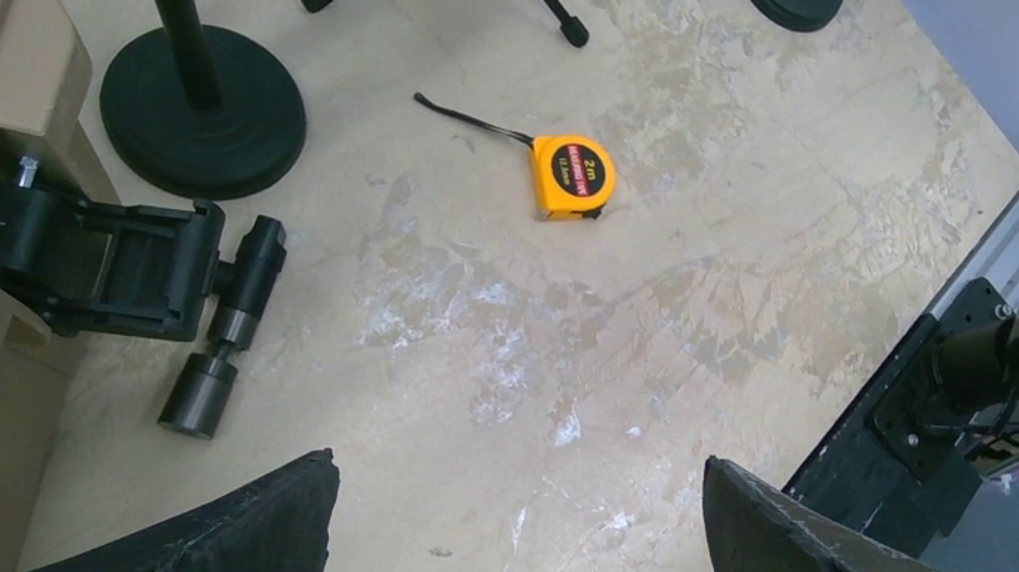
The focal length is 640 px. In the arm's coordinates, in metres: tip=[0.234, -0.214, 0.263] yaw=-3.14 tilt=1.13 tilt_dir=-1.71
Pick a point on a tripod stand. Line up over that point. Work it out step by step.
Tripod stand: at (570, 33)
Going straight down, the gripper lands at: (414, 512)
Offset right in the image ≈ 0.091 m
Offset up in the image ≈ 0.350 m
Image right, in the arm's axes = (cos(yaw), sin(yaw)) = (cos(-3.14), sin(-3.14)) = (-1.000, -0.002)
Image up, in the arm's axes = (-sin(yaw), cos(yaw)) = (0.002, -1.000)
Move = offset right × image right + offset up × image up = 0.091 × (-1.000, -0.002) + 0.350 × (0.002, -1.000) = (-0.090, -0.350) m
Target = tip + move = (0.234, -0.214) + (-0.090, -0.350) = (0.144, -0.564) m
Length of the move = √((-0.090)² + (-0.350)²) = 0.361 m
Lined up already (within 0.02 m)? 0.361 ≥ 0.02, so no
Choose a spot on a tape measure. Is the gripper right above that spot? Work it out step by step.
Tape measure: at (574, 171)
Going straight down, the gripper lands at: (414, 512)
Offset right in the image ≈ 0.091 m
Offset up in the image ≈ 0.229 m
Image right, in the arm's axes = (cos(yaw), sin(yaw)) = (cos(-3.14), sin(-3.14)) = (-1.000, -0.002)
Image up, in the arm's axes = (-sin(yaw), cos(yaw)) = (0.002, -1.000)
Move = offset right × image right + offset up × image up = 0.091 × (-1.000, -0.002) + 0.229 × (0.002, -1.000) = (-0.091, -0.229) m
Target = tip + move = (0.234, -0.214) + (-0.091, -0.229) = (0.143, -0.443) m
Length of the move = √((-0.091)² + (-0.229)²) = 0.246 m
Lined up (within 0.02 m)? 0.246 ≥ 0.02, so no
